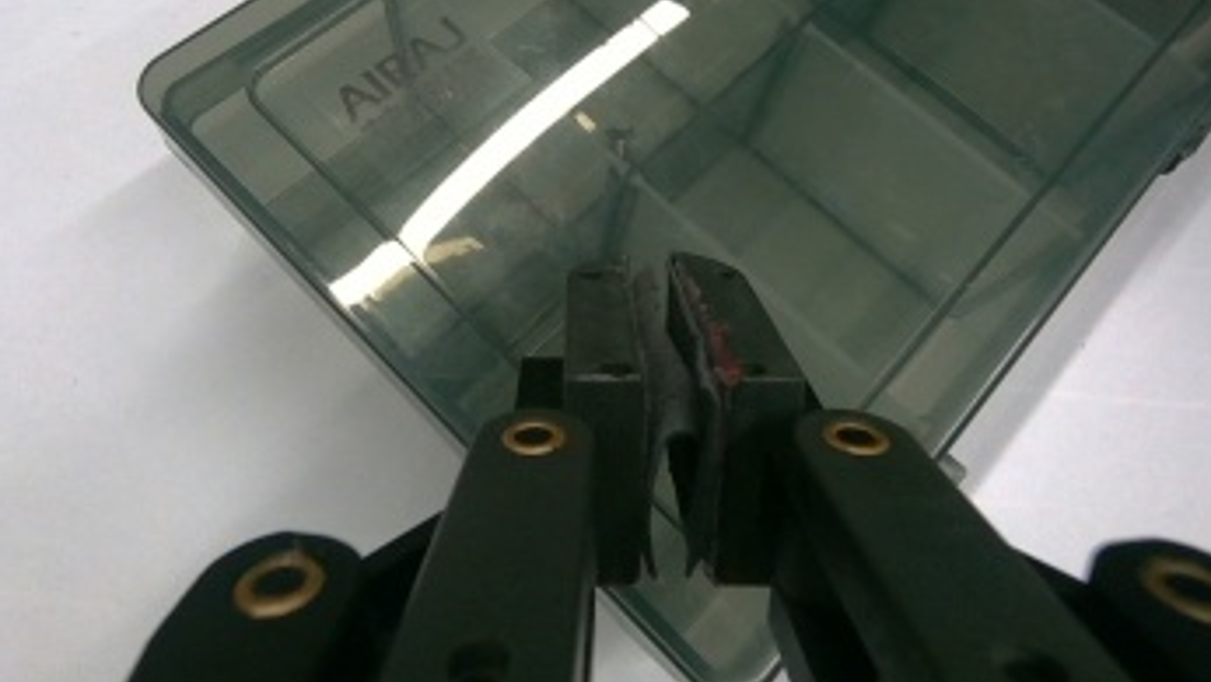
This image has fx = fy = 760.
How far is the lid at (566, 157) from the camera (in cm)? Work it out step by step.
True size: about 18.3 cm
Edge pixels: (190, 157), (1174, 157)
Size in the image = 1174 - 190 = 984 px
Distance = focal length * true size / size in the image = 760 * 18.3 / 984 = 14.1 cm
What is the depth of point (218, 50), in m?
0.13
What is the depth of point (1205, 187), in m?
0.19
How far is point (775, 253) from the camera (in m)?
0.17
